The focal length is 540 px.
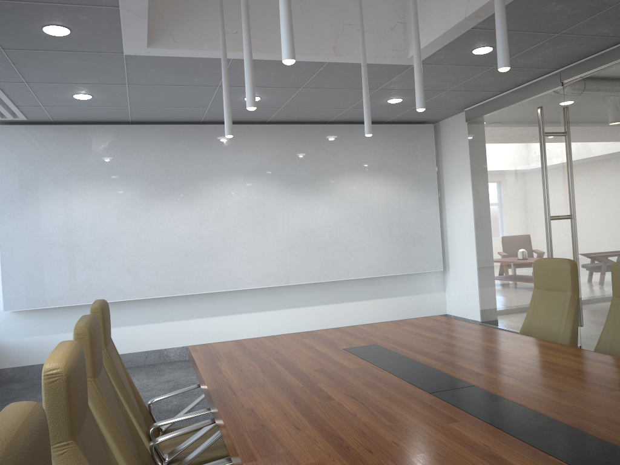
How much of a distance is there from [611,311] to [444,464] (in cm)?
253

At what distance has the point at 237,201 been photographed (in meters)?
8.03

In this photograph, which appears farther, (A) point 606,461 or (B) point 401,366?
(B) point 401,366

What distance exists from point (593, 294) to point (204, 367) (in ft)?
15.6

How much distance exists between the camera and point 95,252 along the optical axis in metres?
7.42

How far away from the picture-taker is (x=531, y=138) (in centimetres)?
699

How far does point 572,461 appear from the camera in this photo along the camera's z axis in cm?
183

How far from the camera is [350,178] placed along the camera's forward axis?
28.2 ft

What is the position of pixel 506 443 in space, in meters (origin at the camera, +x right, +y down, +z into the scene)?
(0.74, 0.79, 2.02)

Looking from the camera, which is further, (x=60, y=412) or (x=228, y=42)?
(x=228, y=42)

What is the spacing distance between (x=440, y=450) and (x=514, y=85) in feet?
20.2

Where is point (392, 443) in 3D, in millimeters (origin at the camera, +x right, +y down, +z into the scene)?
(322, 821, 2090)

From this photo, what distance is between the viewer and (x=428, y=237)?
29.5ft

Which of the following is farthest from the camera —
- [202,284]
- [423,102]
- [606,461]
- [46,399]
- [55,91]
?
[202,284]

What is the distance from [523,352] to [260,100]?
15.6 feet

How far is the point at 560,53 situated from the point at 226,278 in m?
5.20

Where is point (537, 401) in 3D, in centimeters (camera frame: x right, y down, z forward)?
(104, 77, 247)

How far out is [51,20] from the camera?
4.13 meters

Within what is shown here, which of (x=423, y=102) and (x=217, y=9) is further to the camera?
(x=217, y=9)

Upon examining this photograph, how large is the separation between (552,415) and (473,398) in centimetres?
38

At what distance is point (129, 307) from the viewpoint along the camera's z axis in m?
7.74

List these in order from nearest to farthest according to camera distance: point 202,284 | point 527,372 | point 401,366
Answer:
point 527,372, point 401,366, point 202,284

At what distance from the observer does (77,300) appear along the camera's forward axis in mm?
7342
